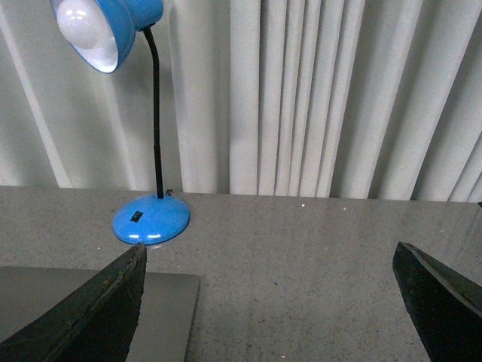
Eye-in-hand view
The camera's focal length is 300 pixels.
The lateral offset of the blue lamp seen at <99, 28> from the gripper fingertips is 176 millimetres left.
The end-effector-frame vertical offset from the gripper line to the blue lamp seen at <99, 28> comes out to 54 millimetres up.
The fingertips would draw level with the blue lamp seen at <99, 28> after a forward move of 320 millimetres.
